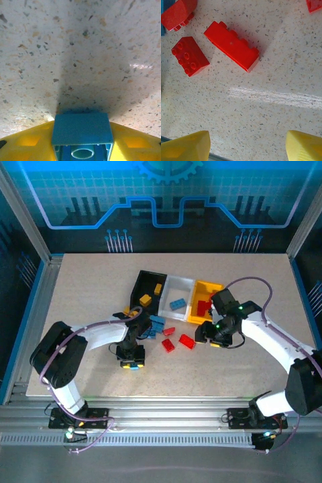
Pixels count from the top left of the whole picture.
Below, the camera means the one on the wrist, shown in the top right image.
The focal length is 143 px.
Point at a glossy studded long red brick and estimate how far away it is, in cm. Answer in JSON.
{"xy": [231, 46], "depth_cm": 15.2}
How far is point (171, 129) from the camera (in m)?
0.317
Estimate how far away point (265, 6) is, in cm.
15.4
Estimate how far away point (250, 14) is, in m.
0.164
